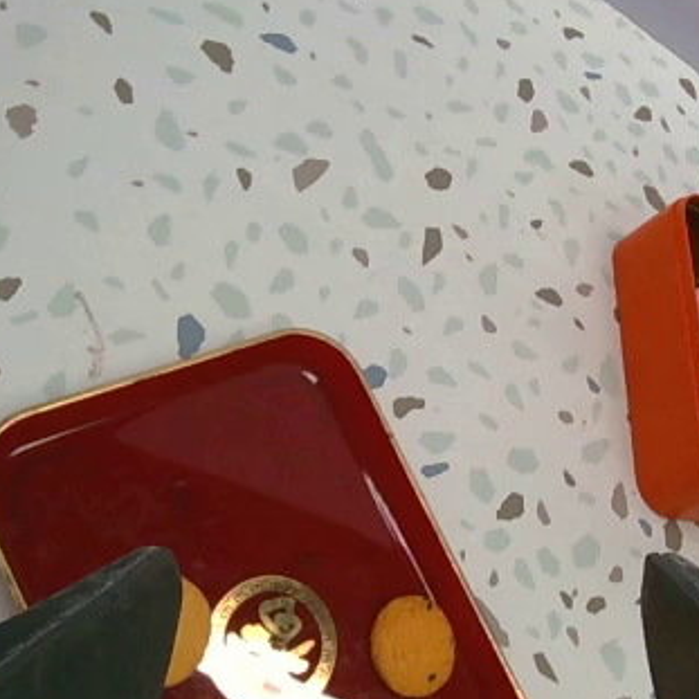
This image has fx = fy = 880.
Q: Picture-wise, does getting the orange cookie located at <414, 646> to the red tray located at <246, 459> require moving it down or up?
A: Up
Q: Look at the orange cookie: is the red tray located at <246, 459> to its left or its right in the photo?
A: Left
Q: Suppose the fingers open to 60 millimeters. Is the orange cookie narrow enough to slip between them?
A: Yes
